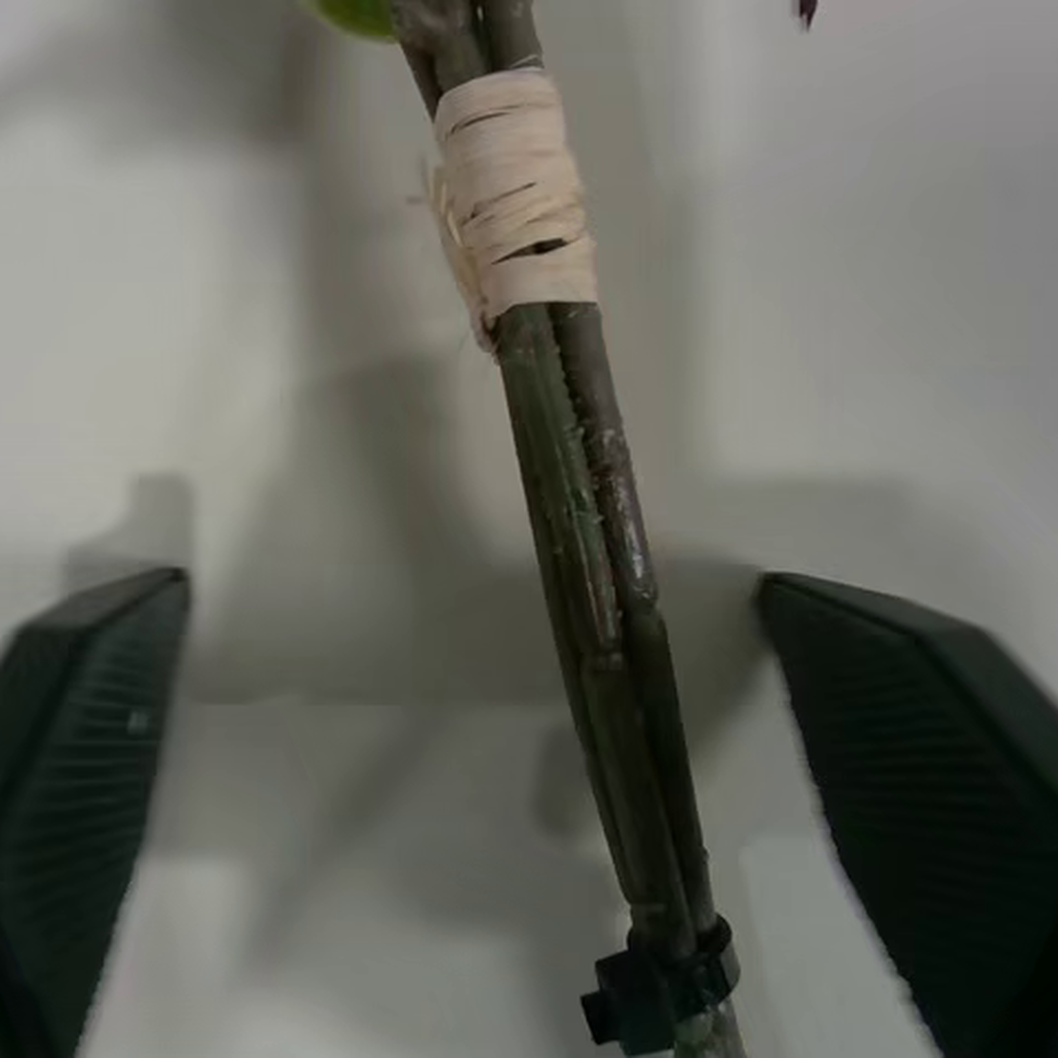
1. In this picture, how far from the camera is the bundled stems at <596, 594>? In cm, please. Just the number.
8.5
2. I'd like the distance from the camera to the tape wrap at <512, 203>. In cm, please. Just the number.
8.3
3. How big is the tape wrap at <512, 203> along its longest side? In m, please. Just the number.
0.022
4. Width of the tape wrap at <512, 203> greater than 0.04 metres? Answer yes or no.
No
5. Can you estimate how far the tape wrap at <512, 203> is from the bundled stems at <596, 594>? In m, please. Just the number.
0.038
